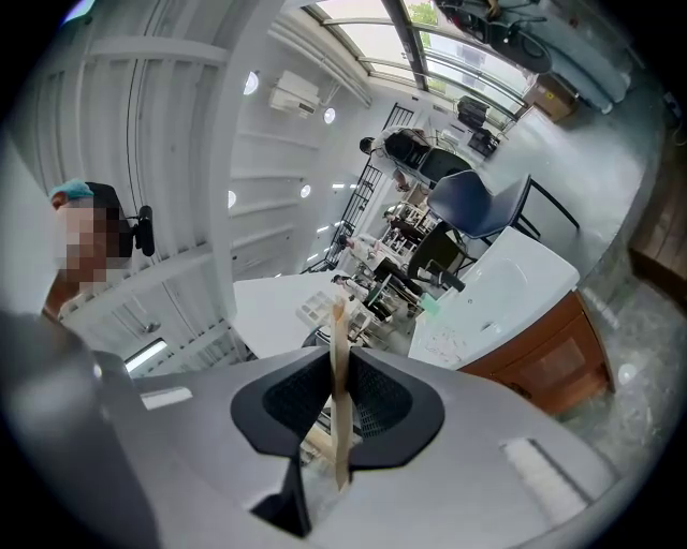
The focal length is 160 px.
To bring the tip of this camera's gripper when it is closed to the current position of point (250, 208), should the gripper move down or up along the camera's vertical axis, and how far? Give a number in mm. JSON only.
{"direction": "up", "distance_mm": 2179}

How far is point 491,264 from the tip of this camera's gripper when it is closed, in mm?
652

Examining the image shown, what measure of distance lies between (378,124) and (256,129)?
3.870 metres

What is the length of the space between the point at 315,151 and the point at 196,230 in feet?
19.245

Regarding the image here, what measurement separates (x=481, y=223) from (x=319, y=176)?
6556 mm

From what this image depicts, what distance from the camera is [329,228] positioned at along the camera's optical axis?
24.014ft

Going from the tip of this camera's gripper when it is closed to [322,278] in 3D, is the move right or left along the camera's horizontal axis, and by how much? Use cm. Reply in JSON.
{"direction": "left", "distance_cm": 71.5}

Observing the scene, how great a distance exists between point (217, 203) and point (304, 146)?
5.433 meters

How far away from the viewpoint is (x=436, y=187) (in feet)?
3.366

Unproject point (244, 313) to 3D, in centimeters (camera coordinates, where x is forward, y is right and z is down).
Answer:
(294.7, -203.8, 89.9)

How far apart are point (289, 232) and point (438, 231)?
23.016 feet

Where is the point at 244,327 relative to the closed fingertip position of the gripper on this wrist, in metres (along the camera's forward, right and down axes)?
(2.581, -1.879, 1.041)

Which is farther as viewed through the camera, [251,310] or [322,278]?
[322,278]

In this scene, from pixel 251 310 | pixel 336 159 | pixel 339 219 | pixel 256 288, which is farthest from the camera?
pixel 339 219

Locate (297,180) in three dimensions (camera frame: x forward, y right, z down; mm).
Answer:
(5900, -1865, -3539)

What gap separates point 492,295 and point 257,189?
627.9 centimetres

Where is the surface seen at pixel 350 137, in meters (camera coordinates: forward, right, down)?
(4.913, 0.204, -4.722)

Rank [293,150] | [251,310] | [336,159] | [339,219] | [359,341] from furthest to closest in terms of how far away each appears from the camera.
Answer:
[339,219] → [336,159] → [293,150] → [251,310] → [359,341]

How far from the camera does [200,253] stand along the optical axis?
1485 millimetres

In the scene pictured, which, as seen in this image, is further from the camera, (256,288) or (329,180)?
(329,180)

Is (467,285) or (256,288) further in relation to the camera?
(256,288)

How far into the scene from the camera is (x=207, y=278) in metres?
1.933

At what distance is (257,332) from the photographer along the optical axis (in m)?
2.775

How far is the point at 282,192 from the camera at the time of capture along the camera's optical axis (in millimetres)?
5746

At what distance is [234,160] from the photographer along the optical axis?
11.748 feet

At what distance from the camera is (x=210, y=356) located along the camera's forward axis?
9.772 ft

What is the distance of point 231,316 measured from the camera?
2511mm
